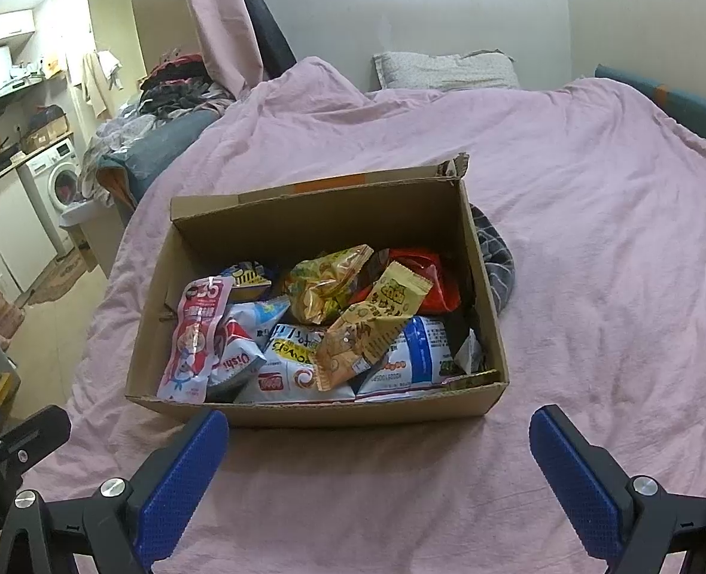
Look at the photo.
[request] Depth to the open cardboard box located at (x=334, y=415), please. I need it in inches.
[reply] I'd estimate 9.4 in.
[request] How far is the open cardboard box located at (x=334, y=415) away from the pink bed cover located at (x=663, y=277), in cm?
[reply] That's roughly 41.1 cm.
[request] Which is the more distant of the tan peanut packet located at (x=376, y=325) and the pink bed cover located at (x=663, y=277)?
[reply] The pink bed cover lies farther out.
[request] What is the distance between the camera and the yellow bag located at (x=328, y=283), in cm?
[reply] I'd say 30.5 cm.
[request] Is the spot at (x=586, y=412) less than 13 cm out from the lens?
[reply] nope
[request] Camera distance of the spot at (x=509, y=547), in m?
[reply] The spot at (x=509, y=547) sits about 0.182 m away.
